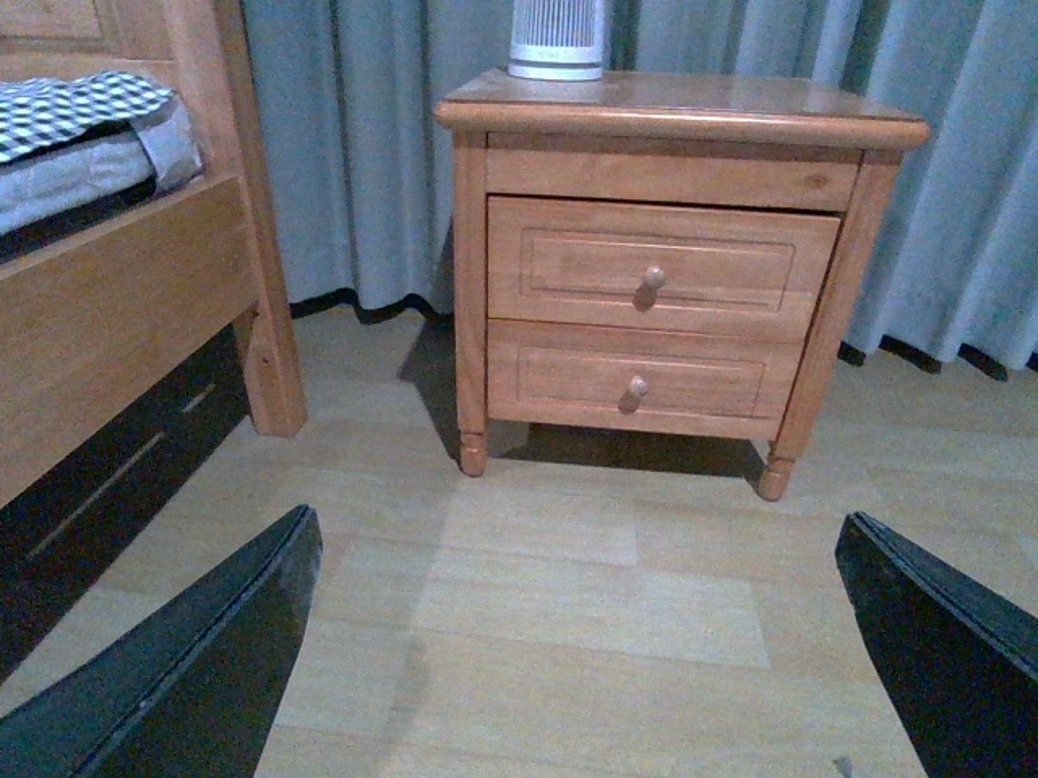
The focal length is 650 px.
Question: Across, is the partly drawer at [549, 166] bigger than 0.081 m? Answer yes or no.
Answer: no

Question: Please estimate the real-world length of the partly drawer at [549, 166], taking its longest visible dimension. Round it.
Answer: about 0.36 m

Question: the depth at the nightstand? Round it.
Answer: about 0.68 m

